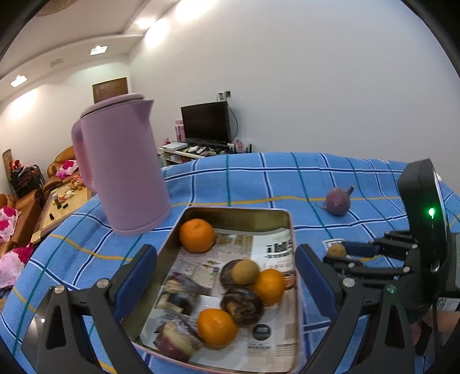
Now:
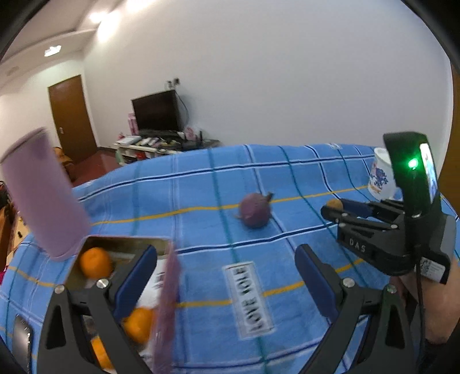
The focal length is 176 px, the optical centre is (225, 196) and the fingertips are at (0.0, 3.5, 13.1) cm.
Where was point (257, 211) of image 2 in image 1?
[342, 201]
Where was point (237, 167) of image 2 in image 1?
[317, 169]
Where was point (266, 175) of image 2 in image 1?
[339, 178]
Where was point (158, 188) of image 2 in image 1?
[253, 177]
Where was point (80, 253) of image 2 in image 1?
[179, 223]
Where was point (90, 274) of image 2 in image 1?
[189, 243]
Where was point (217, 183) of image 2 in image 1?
[303, 180]
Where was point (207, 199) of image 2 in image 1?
[296, 191]
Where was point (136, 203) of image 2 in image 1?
[228, 189]
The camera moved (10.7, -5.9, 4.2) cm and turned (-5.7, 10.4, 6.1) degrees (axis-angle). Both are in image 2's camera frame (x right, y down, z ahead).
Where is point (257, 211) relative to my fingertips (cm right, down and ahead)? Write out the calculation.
In image 1: (342, 201)
Lens distortion: too large to triangulate
Depth by eye ~ 23.8 cm
Right of the camera ~ 4.5 cm
Down from the camera ~ 2.1 cm
From the fingertips = (right, down, depth) - fingertips = (4.5, 2.1, 23.8) - (0.0, 3.5, 13.1) = (4.5, -1.4, 10.7) cm
Between the fingers? no
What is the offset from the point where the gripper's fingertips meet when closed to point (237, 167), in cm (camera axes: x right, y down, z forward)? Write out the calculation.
In image 1: (317, 169)
Lens distortion: too large to triangulate
Depth by eye ~ 32.9 cm
Right of the camera ~ 2.4 cm
Down from the camera ~ -5.6 cm
From the fingertips = (right, down, depth) - fingertips = (2.4, -5.6, 32.9) - (0.0, 3.5, 13.1) = (2.4, -9.1, 19.8) cm
Between the fingers? no
